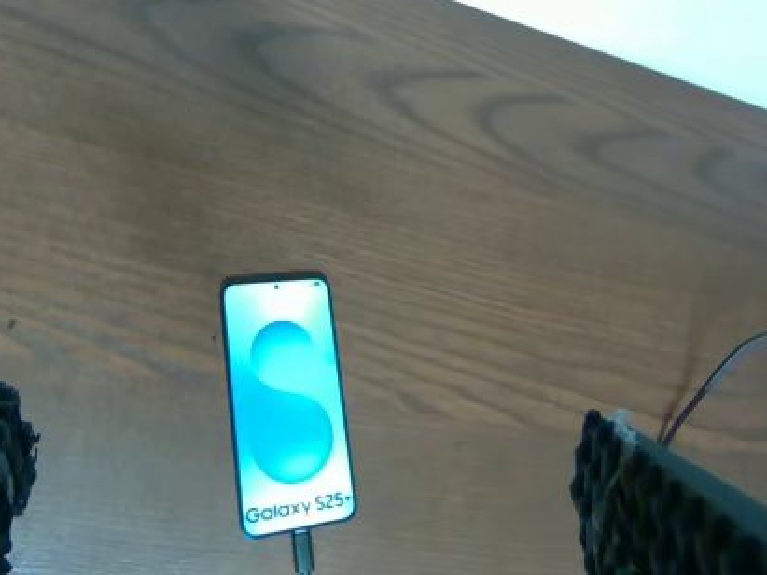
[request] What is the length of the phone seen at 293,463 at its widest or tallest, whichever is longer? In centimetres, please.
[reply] 16.0 cm.
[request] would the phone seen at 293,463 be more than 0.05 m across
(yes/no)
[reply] Yes.
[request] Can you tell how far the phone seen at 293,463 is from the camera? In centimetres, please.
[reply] 38.3 cm.
